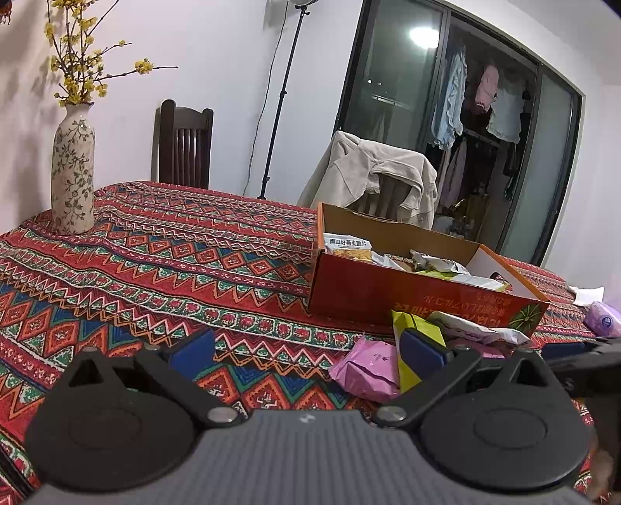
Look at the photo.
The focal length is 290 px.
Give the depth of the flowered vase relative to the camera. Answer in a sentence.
The camera is 11 inches from the flowered vase.

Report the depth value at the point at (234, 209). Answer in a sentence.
It's about 23 inches away.

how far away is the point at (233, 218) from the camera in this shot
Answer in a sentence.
The depth is 21 inches.

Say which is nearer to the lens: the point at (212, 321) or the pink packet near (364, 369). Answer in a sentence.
The pink packet near (364, 369) sits closer.

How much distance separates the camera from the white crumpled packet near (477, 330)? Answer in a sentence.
The depth is 10 inches.

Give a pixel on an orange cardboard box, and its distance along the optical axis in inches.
(387, 295), 11 inches

